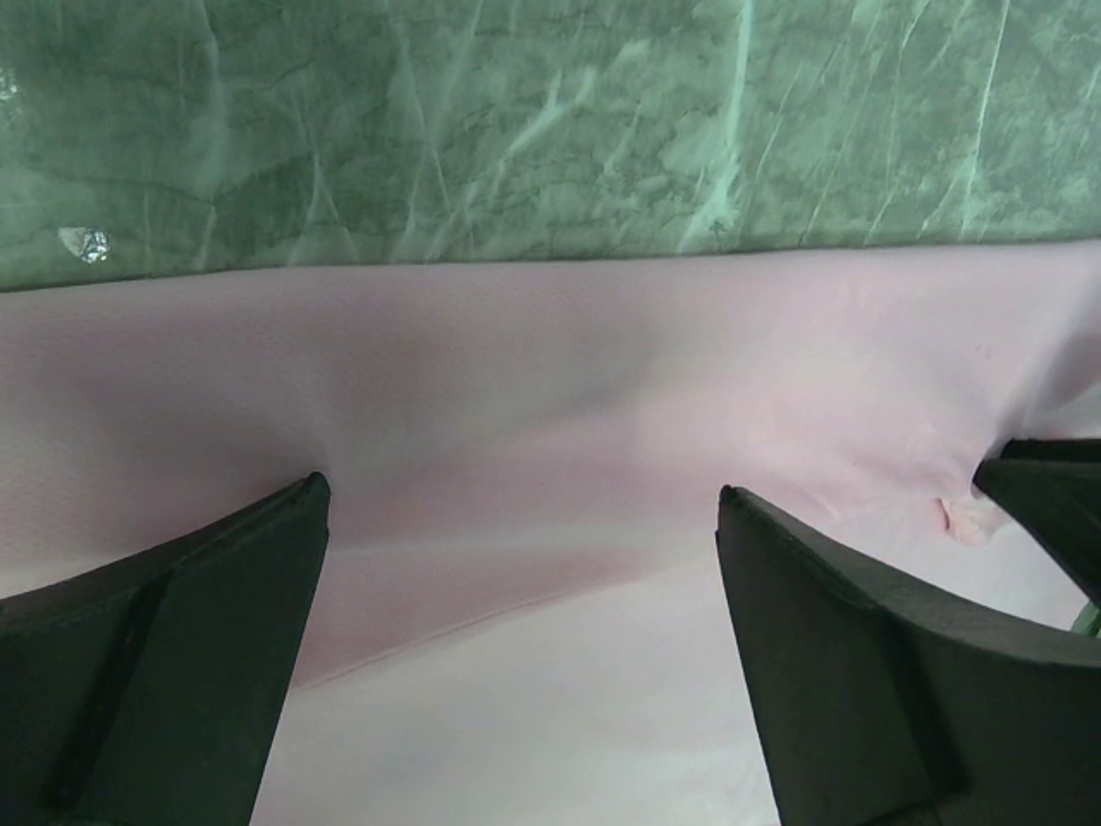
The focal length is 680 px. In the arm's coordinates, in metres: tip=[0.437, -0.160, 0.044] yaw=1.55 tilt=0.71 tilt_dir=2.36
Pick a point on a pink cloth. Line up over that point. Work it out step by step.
Pink cloth: pixel (528, 431)
Going straight down, the gripper lands at: (470, 451)
Gap right in the picture ~ 0.017 m
Gap up in the picture ~ 0.002 m
Picture right, in the arm's axes = (cos(yaw), sin(yaw)) = (cos(1.55), sin(1.55)) = (0.021, 1.000)
Picture up, in the arm's axes = (-sin(yaw), cos(yaw)) = (-1.000, 0.021)
Move = gap right * picture right + gap up * picture up = 0.017 * (0.021, 1.000) + 0.002 * (-1.000, 0.021) = (-0.002, 0.017) m
Target = tip + move = (0.437, -0.160) + (-0.002, 0.017) = (0.435, -0.143) m
Distance to move = sqrt((-0.002)**2 + 0.017**2) = 0.017 m
Lined up before the move (within 0.02 m)? 0.017 < 0.02, so yes
